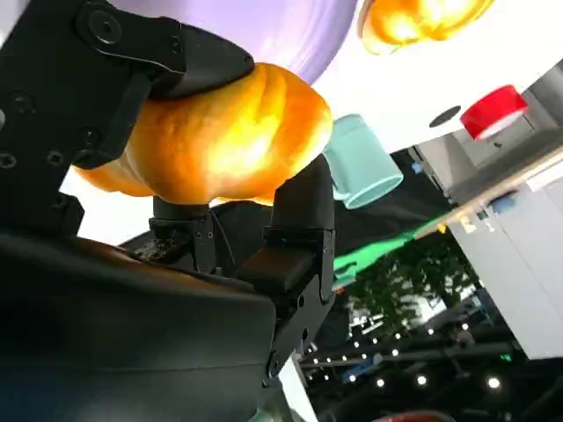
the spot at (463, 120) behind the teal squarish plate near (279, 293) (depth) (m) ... not visible
the spot at (430, 149)/the spot at (393, 298) closer to camera ... spot at (430, 149)
distance from camera to the mug (m) ... 0.40
plate in frame ... yes
